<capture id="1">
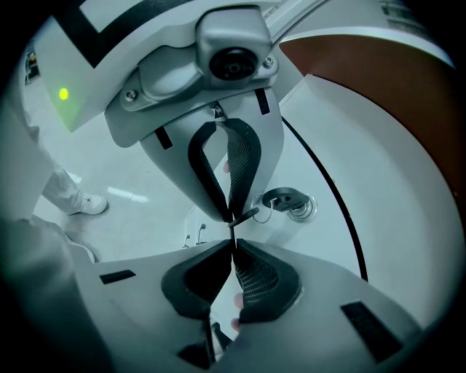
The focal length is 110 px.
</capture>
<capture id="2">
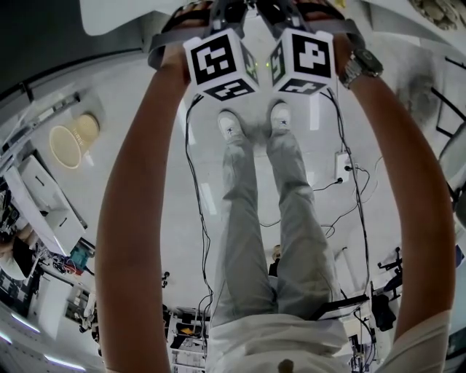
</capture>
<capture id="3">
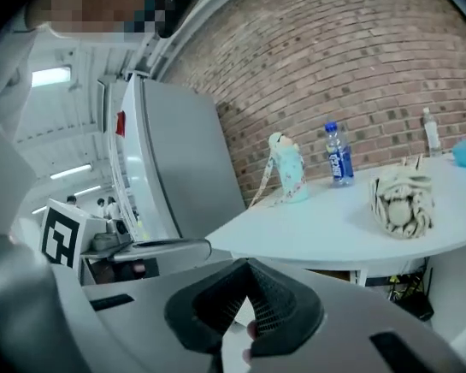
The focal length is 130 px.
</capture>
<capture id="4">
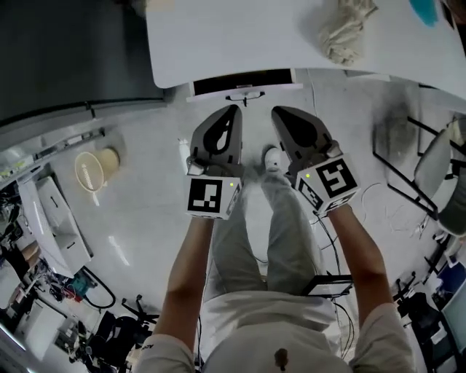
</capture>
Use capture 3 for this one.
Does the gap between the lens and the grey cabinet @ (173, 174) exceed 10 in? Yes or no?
Yes.
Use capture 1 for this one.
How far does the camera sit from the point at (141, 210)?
Approximately 19.0 in.
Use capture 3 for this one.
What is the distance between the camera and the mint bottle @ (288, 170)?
Approximately 13.7 in.
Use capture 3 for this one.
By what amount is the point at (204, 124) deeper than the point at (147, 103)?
Approximately 9.8 in.
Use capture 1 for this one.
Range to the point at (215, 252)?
Approximately 2.6 in.
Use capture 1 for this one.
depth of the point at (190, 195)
Approximately 4.1 in.
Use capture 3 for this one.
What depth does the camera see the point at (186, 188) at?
Approximately 23.2 in.
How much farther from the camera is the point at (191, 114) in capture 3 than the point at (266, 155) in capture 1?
23.2 in.
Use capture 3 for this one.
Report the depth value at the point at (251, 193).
Approximately 35.8 in.
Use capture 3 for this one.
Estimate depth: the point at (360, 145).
Approximately 17.1 in.
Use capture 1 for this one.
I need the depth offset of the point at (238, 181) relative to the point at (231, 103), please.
Approximately 1.9 in.
